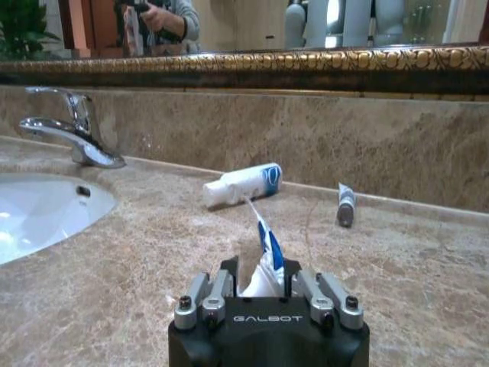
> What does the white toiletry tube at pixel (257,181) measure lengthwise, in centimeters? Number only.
13.4
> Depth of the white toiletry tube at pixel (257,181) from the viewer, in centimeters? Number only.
39.7
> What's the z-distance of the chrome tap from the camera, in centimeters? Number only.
53.2
